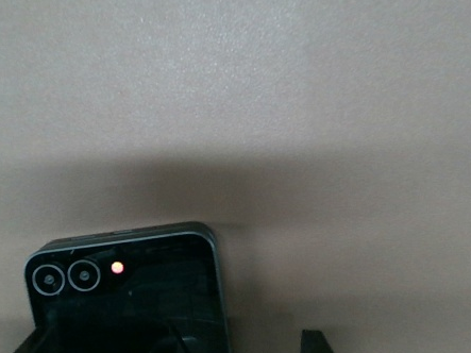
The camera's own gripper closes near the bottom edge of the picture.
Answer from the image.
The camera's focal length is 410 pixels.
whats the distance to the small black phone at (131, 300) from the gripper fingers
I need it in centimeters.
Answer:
3.4 centimeters
